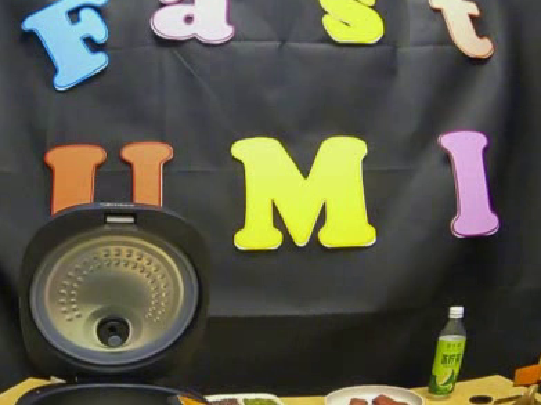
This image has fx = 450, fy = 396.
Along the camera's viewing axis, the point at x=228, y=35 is 106.4 cm out.
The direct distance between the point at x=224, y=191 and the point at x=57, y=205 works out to 39.7 cm.
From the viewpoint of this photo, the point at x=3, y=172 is 91.3 cm away.
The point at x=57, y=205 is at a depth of 94.2 cm.
